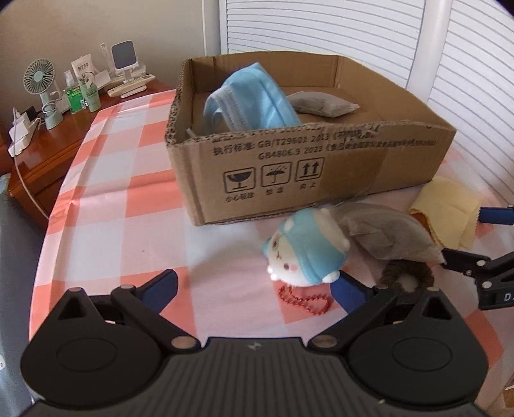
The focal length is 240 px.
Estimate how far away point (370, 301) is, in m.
0.080
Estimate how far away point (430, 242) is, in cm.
13.5
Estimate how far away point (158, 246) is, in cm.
17.5
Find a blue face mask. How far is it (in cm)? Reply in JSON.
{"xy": [254, 99], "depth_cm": 15.8}
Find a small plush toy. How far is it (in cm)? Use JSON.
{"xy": [305, 250], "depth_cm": 13.0}
